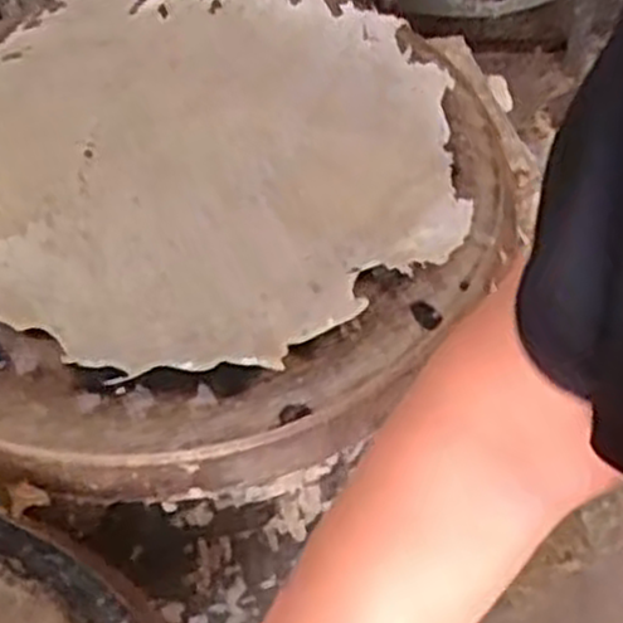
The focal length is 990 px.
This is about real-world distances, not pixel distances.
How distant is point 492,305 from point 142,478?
380 mm

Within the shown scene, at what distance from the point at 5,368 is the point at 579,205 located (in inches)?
20.78

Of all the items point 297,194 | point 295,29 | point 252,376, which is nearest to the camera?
point 252,376

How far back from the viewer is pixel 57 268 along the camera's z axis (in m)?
0.775

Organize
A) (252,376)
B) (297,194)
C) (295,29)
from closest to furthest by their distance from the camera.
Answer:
(252,376) → (297,194) → (295,29)

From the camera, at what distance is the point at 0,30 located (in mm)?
923

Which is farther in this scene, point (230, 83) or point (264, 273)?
point (230, 83)

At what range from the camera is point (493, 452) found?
379 mm

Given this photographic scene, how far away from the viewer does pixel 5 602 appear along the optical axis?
614 millimetres

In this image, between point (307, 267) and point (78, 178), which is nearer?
point (307, 267)

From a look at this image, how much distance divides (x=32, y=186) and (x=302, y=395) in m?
0.302

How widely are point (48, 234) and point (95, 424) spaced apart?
18.0 cm

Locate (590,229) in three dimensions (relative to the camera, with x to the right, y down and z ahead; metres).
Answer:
(0.083, -0.024, 0.295)

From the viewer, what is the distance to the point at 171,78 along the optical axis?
0.892 meters

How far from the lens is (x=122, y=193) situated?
0.812 metres

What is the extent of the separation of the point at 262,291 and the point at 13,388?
19.2cm

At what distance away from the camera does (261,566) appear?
0.880m

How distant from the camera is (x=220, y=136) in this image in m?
0.840

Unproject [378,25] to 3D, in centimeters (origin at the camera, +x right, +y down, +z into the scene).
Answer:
(5.9, -25.3, 88.1)

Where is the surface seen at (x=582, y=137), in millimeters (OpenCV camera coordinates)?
(83, -53, 303)

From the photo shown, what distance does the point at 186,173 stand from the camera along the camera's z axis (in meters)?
0.815

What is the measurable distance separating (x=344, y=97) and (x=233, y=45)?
125mm
